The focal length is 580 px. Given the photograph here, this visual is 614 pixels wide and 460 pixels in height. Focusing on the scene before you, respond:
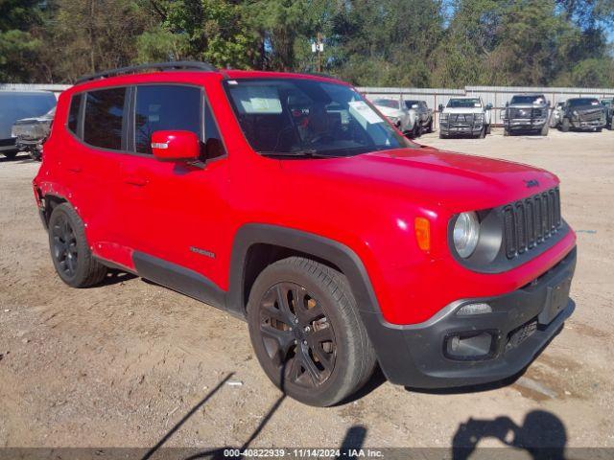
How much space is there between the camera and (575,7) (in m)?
57.6

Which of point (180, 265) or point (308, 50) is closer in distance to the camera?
point (180, 265)

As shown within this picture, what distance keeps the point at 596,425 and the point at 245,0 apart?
97.9ft

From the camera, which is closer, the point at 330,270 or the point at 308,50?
the point at 330,270

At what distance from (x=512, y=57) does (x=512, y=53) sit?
0.45 meters

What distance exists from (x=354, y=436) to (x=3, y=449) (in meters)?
1.74

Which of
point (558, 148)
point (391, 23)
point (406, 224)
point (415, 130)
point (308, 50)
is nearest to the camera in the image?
point (406, 224)

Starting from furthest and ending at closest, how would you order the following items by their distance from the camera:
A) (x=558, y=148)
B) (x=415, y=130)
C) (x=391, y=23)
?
(x=391, y=23), (x=415, y=130), (x=558, y=148)

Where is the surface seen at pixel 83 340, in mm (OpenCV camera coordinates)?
(-1580, 785, 4086)

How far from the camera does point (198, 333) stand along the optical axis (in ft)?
13.7

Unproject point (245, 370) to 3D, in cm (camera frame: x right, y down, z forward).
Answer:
(-39, 88, 360)

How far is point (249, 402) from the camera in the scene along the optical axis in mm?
3238

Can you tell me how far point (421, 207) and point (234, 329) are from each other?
2123mm

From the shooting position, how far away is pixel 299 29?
106 ft

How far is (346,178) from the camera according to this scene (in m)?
2.92

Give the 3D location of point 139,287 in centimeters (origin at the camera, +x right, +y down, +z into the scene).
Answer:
(-151, 52, 521)

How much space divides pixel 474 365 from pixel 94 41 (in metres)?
35.3

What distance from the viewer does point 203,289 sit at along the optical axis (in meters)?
3.67

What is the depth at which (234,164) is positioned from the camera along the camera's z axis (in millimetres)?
3379

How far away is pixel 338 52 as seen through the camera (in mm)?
51469

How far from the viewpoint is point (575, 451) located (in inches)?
108

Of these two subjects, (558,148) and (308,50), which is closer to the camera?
(558,148)

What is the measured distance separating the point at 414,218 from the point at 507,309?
626 millimetres
